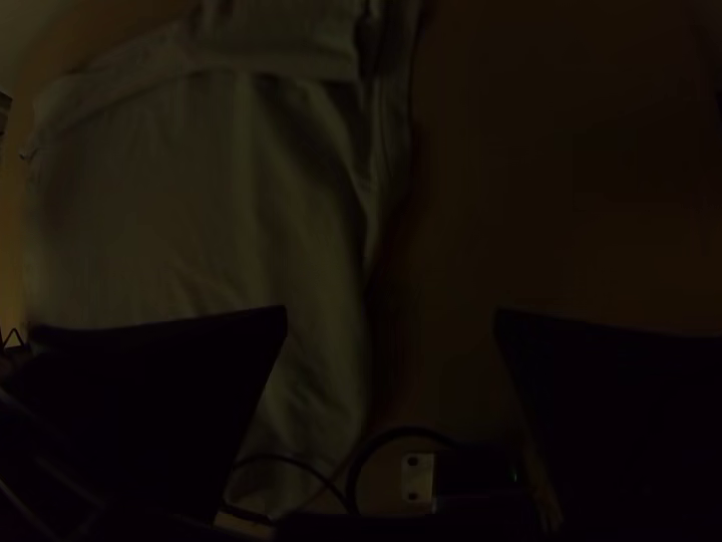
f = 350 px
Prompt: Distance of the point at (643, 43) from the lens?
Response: About 170 millimetres

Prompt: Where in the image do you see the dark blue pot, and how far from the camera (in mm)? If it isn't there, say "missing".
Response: missing

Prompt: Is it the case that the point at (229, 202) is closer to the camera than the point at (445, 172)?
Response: Nope

